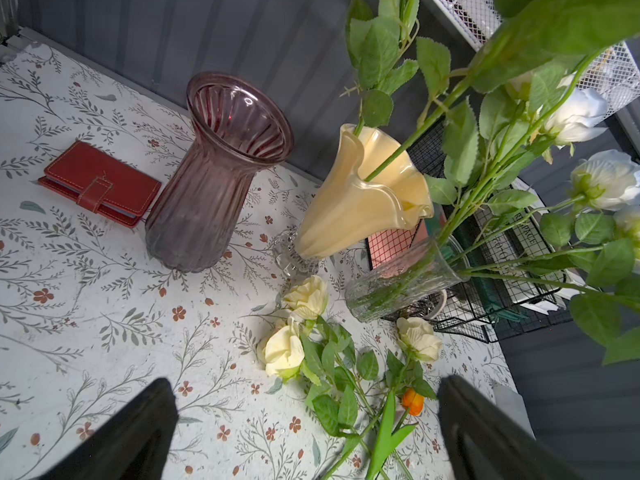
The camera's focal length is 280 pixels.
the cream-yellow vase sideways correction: 6 cm right
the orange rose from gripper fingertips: 43 cm
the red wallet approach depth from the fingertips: 26 cm
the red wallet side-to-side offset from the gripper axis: 24 cm left
